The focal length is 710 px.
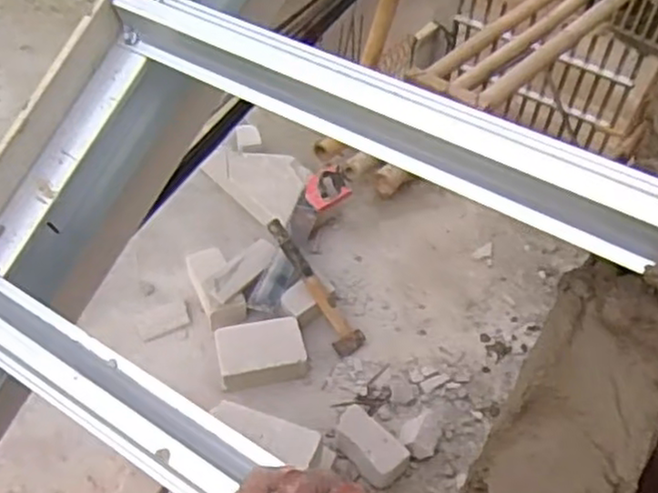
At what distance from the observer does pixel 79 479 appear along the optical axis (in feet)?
4.925

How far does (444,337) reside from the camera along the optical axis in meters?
1.763

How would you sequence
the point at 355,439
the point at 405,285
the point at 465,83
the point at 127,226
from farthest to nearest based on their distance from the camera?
the point at 465,83
the point at 405,285
the point at 355,439
the point at 127,226

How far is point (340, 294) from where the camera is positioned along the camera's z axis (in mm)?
1823

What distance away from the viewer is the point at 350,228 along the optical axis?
6.617 feet

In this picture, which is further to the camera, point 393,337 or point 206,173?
point 206,173

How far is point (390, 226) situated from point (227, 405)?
0.936 metres

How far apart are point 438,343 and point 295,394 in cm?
37.6

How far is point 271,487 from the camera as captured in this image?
386 mm

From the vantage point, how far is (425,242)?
6.650ft

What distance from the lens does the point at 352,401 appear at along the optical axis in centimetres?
163.2

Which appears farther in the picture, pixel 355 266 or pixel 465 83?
pixel 465 83

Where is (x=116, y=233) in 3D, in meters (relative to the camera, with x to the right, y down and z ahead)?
(-0.194, -0.012, 0.636)

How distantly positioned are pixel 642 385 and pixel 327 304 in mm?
1311

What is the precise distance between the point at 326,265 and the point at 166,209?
1.615 ft

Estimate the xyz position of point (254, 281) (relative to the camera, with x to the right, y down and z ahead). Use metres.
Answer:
(-0.187, 0.088, 1.761)

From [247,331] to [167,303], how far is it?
305mm

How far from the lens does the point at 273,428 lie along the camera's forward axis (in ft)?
4.030

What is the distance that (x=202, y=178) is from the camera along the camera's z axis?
2.027 m

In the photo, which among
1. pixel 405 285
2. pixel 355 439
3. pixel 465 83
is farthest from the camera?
pixel 465 83

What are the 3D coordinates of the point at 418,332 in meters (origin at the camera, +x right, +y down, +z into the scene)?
(0.219, 0.213, 1.766)

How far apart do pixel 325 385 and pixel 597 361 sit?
127.0 cm

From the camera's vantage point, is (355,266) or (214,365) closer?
(214,365)
